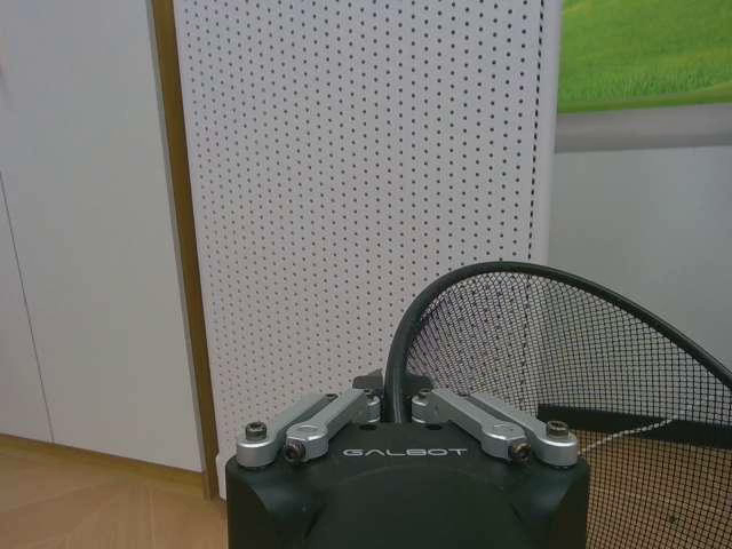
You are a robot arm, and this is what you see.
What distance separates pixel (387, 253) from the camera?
0.654 m.
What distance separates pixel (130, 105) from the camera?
0.772 m.
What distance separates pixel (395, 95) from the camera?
0.604 m.
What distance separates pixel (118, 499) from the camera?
0.943 m.
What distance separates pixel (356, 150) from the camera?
0.636 m.
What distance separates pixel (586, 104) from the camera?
0.998 m.
